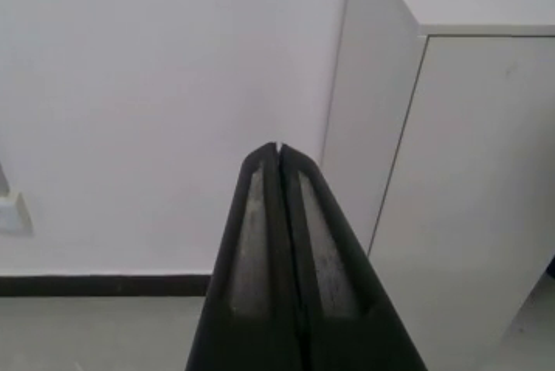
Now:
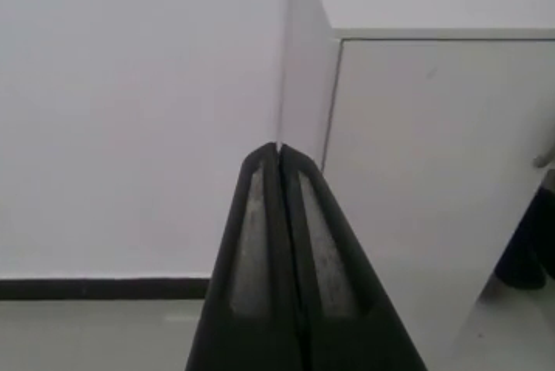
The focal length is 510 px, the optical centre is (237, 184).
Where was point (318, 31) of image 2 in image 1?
[397, 29]
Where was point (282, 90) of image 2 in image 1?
[333, 88]
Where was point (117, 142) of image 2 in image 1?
[164, 138]
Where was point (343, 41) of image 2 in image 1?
[429, 37]
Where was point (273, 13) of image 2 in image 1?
[328, 10]
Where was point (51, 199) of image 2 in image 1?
[95, 196]
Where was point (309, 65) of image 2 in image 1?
[379, 62]
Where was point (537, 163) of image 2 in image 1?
out of view
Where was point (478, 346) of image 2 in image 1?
[519, 342]
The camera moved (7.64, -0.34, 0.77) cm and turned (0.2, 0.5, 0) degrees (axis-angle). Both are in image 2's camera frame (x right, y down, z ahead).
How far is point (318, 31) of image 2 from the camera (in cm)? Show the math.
Same point in image 1: (397, 29)
Lens distortion: small
Without the rotation = (397, 29) rotated by (-0.2, -0.5, 0) degrees = (392, 31)
Shift in x = 392 - 318 = 74 px
Pixels from centre = 392 - 237 = 155 px
Depth = (focal length * move right - pixels from centre * move ahead) / shift = (510 * 7.64 - 155 * 0.77) / 74 = (3896.4 - 119.35) / 74 = 3777.05 / 74 = 51.0 cm
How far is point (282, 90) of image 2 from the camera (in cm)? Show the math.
Same point in image 1: (333, 88)
Lens distortion: small
Without the rotation = (333, 88) rotated by (-0.2, -0.5, 0) degrees = (328, 90)
Shift in x = 328 - 282 = 46 px
Pixels from centre = 328 - 237 = 91 px
Depth = (focal length * move right - pixels from centre * move ahead) / shift = (510 * 7.64 - 91 * 0.77) / 46 = (3896.4 - 70.07) / 46 = 3826.33 / 46 = 83.2 cm
